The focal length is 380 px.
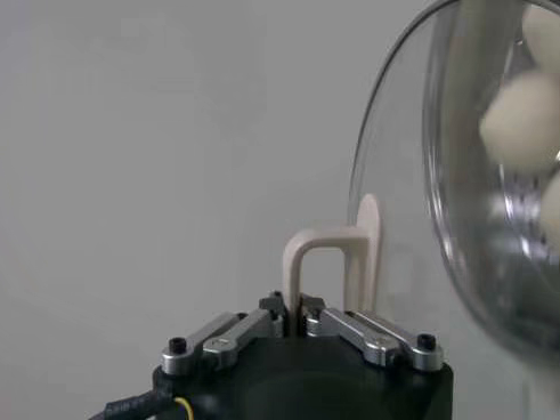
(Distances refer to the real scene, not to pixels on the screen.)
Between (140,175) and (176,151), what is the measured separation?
70 mm

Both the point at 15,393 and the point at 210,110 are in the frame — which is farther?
the point at 15,393

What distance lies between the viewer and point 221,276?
1.944ft

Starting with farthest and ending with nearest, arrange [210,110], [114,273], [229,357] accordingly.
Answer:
[114,273] > [210,110] > [229,357]

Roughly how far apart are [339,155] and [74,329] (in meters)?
0.523

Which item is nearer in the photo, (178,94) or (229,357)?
(229,357)

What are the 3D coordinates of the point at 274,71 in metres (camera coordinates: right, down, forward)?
(-0.009, -0.202, 0.548)

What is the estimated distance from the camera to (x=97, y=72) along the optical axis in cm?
57.2

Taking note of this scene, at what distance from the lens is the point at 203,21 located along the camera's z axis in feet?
1.794

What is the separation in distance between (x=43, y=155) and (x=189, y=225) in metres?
0.266

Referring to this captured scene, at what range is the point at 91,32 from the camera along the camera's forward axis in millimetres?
564

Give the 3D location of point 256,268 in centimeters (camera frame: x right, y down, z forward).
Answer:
(-3.8, 9.2, 58.7)

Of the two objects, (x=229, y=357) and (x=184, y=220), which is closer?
(x=229, y=357)

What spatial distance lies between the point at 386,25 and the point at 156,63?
339 millimetres

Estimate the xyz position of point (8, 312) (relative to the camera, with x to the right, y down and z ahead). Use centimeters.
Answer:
(-46.8, 17.5, 62.5)

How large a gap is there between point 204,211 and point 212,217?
0.015m

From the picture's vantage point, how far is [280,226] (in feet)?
1.892

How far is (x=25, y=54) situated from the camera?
1.892 ft

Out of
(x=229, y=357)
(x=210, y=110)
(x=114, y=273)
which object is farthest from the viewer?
(x=114, y=273)

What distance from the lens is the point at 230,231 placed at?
0.583 meters

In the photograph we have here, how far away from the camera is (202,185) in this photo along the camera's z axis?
57.9 centimetres

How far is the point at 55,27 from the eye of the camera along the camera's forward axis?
568mm

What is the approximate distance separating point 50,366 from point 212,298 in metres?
0.319
